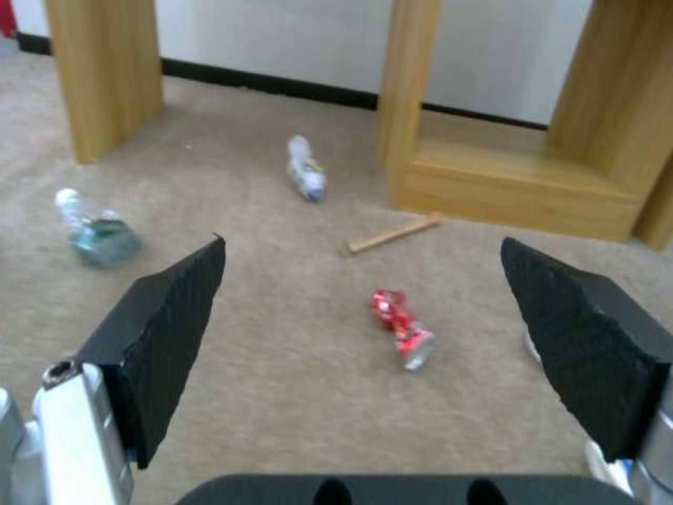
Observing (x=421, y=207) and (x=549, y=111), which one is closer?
(x=421, y=207)

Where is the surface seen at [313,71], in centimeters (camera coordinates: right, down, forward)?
(-7.9, -50.7, 125.3)

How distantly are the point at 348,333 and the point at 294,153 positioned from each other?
380 mm

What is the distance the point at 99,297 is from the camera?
47.1 cm

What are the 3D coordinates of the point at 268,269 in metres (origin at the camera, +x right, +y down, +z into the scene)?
(-0.110, 0.019, 0.561)

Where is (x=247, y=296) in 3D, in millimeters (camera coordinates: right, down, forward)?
(-131, 48, 511)

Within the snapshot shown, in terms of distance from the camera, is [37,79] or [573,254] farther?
[37,79]

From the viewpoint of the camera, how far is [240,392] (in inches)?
15.81

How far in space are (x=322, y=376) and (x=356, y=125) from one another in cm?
83.7

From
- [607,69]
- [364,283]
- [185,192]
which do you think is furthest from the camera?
[607,69]

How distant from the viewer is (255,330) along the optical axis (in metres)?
0.468

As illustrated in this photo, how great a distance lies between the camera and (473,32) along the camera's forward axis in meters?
1.205

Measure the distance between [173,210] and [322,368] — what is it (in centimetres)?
39.4

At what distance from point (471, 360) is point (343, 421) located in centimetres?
20.9

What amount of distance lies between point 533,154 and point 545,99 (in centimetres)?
56.8

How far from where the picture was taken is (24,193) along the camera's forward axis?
0.611m

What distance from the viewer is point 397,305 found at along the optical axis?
0.493m

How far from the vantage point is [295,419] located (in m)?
0.387

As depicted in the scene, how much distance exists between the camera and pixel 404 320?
0.467m

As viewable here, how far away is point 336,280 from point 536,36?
1158 millimetres

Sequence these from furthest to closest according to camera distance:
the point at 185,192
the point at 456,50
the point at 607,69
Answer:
1. the point at 456,50
2. the point at 607,69
3. the point at 185,192

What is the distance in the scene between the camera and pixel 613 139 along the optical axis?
834 millimetres
